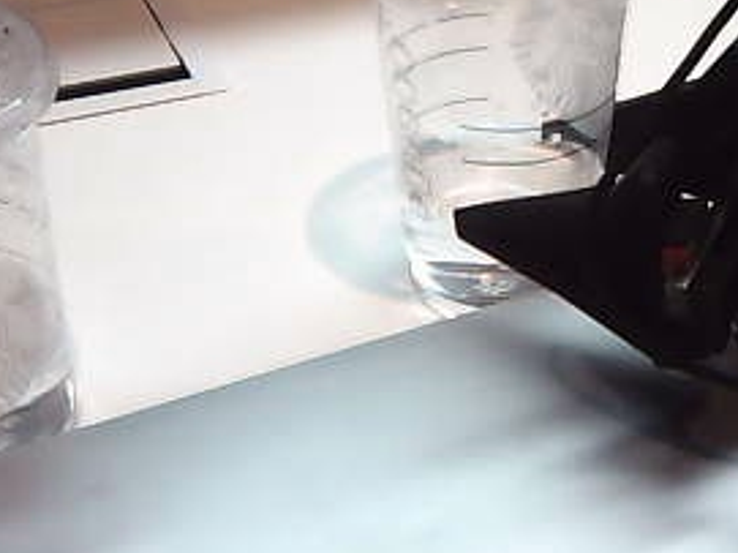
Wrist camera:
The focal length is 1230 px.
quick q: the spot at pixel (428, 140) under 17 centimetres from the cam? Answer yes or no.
no
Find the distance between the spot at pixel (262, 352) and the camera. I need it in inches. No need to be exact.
17 inches
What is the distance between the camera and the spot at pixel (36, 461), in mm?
361 millimetres
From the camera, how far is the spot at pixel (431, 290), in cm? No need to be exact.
43 centimetres
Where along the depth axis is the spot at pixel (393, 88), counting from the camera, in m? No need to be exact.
0.39 metres
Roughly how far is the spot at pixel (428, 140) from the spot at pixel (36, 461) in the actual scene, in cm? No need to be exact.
14 centimetres
